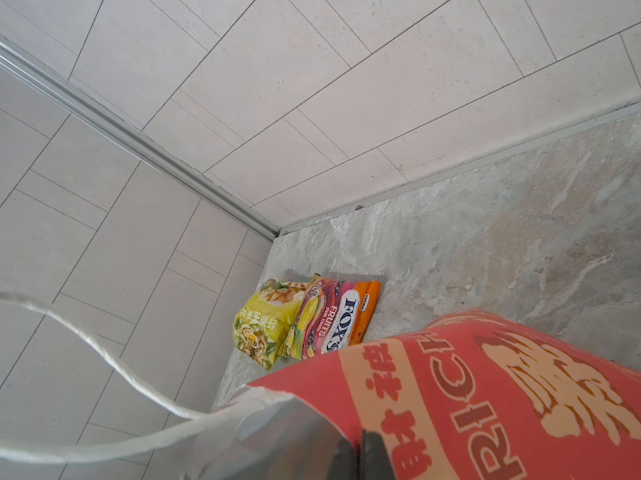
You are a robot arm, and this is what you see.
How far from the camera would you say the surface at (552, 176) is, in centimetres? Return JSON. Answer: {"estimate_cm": 43.5}
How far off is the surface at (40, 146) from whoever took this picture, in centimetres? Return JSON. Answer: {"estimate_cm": 74.0}
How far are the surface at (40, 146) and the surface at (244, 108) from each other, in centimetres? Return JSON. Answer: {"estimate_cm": 36.9}
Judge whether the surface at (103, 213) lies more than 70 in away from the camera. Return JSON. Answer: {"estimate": false}
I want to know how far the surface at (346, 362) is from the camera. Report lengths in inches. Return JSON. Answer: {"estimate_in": 4.4}
